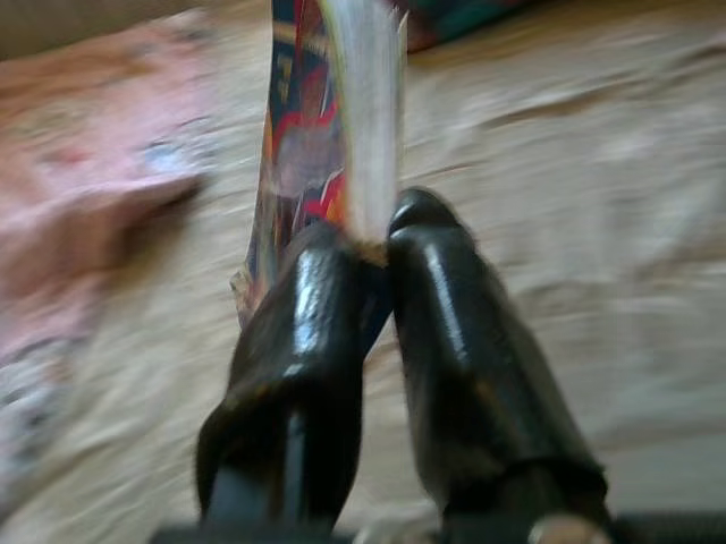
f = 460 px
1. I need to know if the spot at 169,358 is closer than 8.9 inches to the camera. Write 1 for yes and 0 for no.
0
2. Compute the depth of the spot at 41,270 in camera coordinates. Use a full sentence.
By my estimate, the spot at 41,270 is 22.0 inches from the camera.
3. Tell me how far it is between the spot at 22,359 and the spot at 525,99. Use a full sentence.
Going straight from the spot at 22,359 to the spot at 525,99 covers 30.1 inches.
